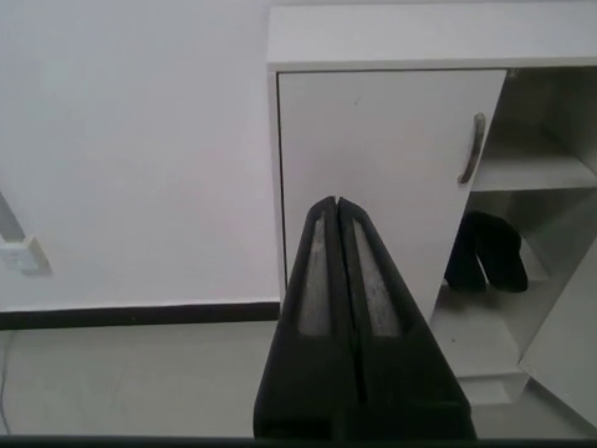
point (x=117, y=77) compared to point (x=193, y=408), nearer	point (x=117, y=77)
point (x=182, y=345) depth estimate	95.4 cm
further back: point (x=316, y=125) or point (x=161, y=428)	point (x=161, y=428)
